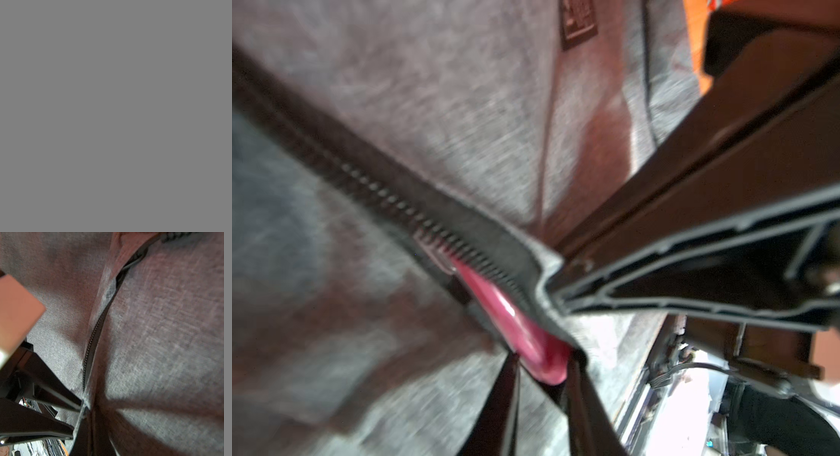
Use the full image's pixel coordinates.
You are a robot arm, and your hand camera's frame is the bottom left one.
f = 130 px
Input: Depth estimate for the zipper located at (89,352), please.
Output: 10.3 cm
Input: Checking: how far is the spot at (187,299) from my camera right now?
Output: 6.1 cm
Input: distance camera the spot at (140,240)
Output: 6.4 cm
Input: Range to the spot at (158,273)?
Output: 6.4 cm
Input: Report the depth value at the spot at (114,368).
Output: 9.5 cm
Input: What's the depth of the spot at (95,356) in this frame?
Output: 10.2 cm
Input: which of the spot at (57,270) and the spot at (171,341) does the camera see from farther away
Output: The spot at (57,270)
Input: Please determine how far apart the spot at (114,368) and the zipper located at (89,352) are.
Output: 2.4 cm
